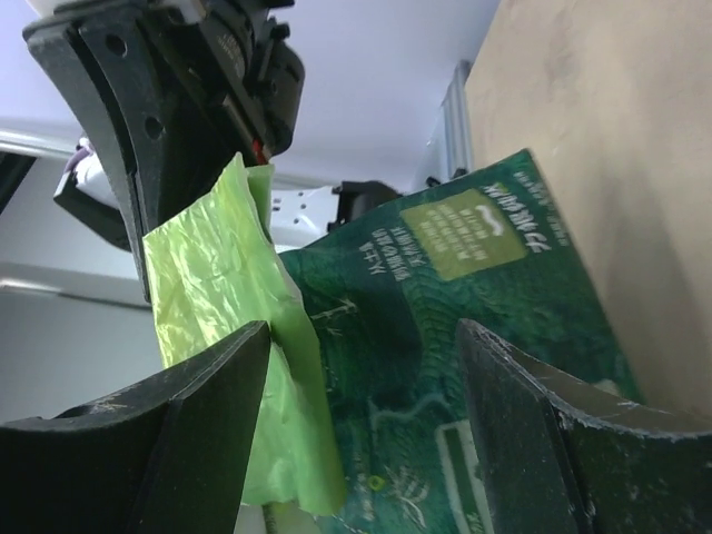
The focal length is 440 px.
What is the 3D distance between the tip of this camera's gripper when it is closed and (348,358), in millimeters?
38

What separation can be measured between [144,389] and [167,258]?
108 millimetres

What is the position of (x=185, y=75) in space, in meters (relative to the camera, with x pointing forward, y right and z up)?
(0.192, -0.080, 0.088)

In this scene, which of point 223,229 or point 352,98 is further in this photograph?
point 352,98

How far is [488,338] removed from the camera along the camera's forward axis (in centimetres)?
11.9

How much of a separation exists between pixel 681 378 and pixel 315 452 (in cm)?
16.9

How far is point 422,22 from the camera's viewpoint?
0.591m

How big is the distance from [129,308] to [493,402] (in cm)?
268.4

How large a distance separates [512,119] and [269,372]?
0.378 meters

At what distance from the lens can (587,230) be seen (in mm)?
286

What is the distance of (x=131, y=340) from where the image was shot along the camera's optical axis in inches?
92.62

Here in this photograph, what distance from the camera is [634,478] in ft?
0.178

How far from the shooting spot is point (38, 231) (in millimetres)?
2368

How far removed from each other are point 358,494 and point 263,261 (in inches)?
3.94

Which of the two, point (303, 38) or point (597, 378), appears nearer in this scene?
point (597, 378)

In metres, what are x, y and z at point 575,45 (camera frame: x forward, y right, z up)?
(0.334, 0.163, 0.177)

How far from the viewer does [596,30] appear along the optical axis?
0.307m

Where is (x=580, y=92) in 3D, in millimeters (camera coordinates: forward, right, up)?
(317, 158, 132)

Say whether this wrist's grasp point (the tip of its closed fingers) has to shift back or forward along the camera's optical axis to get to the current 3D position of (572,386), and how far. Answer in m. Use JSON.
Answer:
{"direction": "back", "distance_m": 0.063}

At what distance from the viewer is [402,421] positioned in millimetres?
172

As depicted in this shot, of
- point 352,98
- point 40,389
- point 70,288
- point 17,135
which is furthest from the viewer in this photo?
point 70,288

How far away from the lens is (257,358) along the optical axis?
5.21 inches

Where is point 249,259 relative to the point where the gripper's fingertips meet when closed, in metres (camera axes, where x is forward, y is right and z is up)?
(0.004, -0.039, 0.023)

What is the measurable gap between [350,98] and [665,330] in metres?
0.603

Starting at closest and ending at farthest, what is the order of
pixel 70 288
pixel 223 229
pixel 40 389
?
pixel 223 229, pixel 40 389, pixel 70 288

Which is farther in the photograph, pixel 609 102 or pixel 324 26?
pixel 324 26

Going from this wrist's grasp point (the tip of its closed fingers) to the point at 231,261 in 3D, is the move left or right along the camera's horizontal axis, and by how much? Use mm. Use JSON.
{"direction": "left", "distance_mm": 47}
